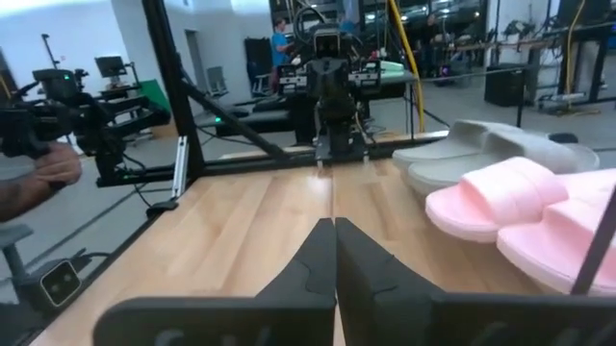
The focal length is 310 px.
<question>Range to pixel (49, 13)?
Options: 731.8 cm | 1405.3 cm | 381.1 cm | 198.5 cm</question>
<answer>381.1 cm</answer>
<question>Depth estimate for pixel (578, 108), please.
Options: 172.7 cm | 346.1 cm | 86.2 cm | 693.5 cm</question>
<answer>346.1 cm</answer>
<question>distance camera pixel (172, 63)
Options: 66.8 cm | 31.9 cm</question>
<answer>66.8 cm</answer>
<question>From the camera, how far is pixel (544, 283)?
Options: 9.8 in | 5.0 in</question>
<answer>9.8 in</answer>
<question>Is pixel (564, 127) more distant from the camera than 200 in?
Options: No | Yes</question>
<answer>No</answer>
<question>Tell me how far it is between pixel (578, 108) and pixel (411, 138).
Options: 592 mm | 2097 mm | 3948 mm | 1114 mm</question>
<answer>3948 mm</answer>
